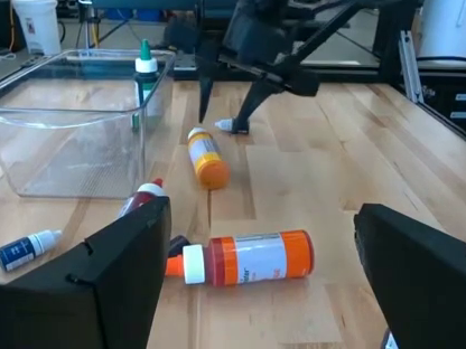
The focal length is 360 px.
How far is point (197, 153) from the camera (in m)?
0.419
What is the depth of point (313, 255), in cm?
28.7
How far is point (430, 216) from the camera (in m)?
0.373
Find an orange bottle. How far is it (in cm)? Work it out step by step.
Position in the image: (247, 258)
Edges: (237, 237), (241, 283)
Span in the image = √((241 - 237)² + (283 - 237)²) = 46 px
Real span ≈ 3.5 cm
Depth = focal length × real span / span in the image = 360 × 3.5 / 46 = 27.4 cm
